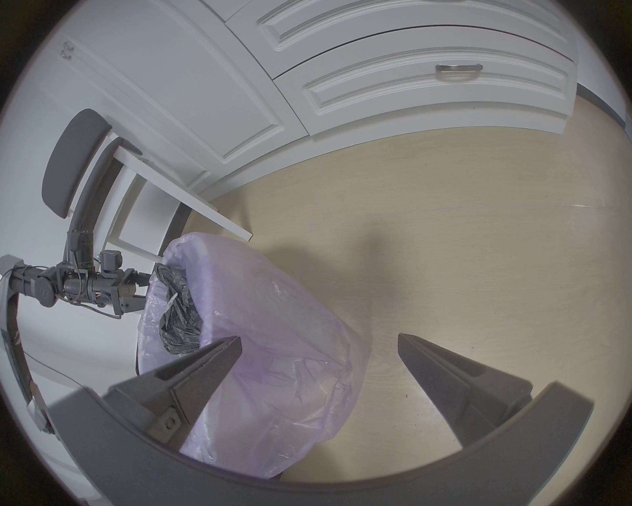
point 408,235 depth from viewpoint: 28.7 cm
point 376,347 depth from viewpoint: 24.6 cm
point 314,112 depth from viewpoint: 35.9 cm
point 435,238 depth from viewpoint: 26.0 cm
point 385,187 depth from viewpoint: 34.8 cm
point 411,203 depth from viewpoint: 30.6 cm
